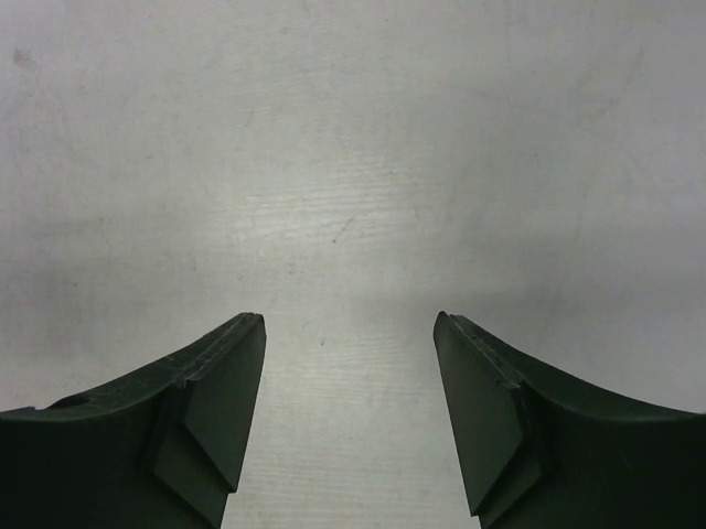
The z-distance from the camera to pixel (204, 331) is 12.1 inches.
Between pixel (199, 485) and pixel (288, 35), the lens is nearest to pixel (199, 485).
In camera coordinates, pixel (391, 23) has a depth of 10.8 inches.
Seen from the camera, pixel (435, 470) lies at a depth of 11.1 inches.
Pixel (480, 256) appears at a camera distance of 10.7 inches.
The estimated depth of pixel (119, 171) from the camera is 12.2 inches.
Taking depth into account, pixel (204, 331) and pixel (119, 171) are 5.2 inches apart.
